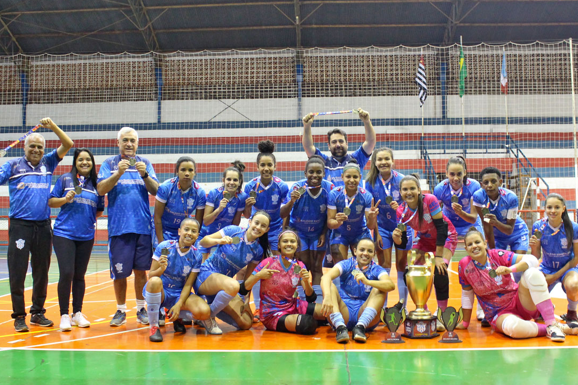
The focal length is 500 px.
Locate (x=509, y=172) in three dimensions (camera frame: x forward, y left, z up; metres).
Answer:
(18.91, -8.44, 0.78)

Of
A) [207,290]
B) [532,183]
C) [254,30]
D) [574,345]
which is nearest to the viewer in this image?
[574,345]

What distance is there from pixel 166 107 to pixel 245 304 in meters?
17.9

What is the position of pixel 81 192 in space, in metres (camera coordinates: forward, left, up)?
(5.39, 2.23, 0.00)

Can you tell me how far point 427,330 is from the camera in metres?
4.68

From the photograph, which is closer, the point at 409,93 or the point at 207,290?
the point at 207,290

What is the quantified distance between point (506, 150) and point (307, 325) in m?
17.1

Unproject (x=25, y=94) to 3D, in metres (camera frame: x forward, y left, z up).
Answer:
(21.50, 11.26, 4.19)

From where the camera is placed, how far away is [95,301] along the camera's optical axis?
7234 mm

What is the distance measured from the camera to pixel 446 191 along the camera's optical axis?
5.84 metres

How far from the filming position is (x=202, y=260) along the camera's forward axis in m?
5.68

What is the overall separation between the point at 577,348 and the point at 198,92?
19.2 metres

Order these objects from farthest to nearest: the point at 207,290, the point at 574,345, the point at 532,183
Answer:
the point at 532,183, the point at 207,290, the point at 574,345

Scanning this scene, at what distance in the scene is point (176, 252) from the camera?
5008 mm

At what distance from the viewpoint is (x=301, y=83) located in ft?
68.3

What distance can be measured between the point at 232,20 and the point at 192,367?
18427mm

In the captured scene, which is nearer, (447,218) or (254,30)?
(447,218)

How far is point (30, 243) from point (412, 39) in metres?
18.8

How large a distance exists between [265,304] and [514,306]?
2477 mm

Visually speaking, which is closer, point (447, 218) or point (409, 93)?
point (447, 218)

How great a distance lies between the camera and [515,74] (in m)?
19.6

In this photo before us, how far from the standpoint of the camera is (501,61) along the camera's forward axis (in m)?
19.5

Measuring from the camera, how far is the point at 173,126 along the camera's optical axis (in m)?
21.4
